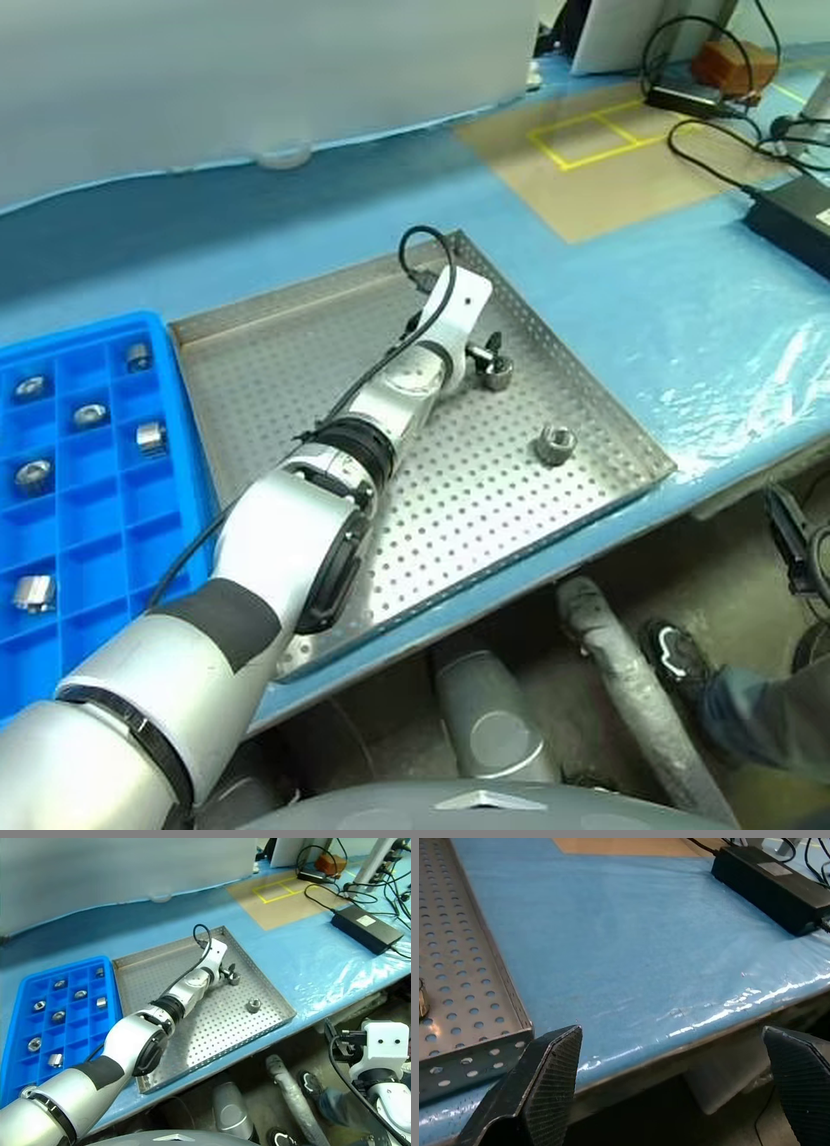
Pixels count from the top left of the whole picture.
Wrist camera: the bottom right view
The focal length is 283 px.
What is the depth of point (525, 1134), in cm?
6.1
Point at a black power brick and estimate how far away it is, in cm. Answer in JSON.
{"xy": [778, 891], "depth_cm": 40.2}
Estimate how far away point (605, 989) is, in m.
0.246
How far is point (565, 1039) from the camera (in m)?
0.087
